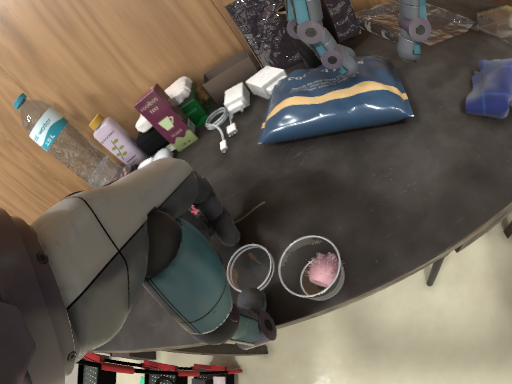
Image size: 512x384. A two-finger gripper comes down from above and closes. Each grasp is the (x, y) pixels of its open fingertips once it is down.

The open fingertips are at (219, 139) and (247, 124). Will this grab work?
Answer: Yes

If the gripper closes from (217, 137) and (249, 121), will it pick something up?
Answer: Yes

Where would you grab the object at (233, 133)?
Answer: [[222, 137], [243, 125]]

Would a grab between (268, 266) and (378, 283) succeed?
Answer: Yes

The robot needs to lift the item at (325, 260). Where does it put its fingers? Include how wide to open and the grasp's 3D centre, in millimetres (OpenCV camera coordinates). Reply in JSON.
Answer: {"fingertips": [[288, 306], [349, 243]], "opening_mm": 65, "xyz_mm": [46, 61, 164]}

